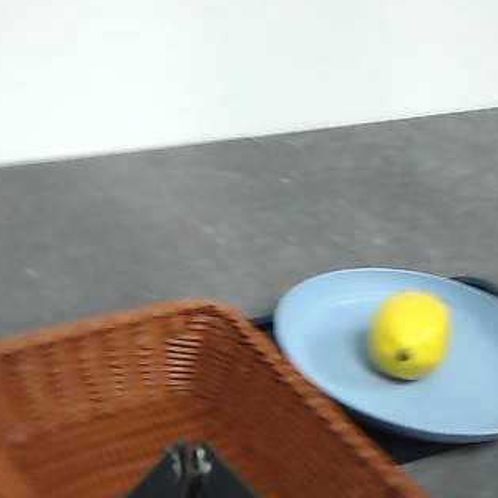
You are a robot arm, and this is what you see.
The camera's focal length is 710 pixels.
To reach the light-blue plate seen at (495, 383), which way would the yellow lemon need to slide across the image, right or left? Right
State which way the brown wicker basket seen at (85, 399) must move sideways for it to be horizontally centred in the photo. Right
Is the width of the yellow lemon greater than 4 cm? Yes
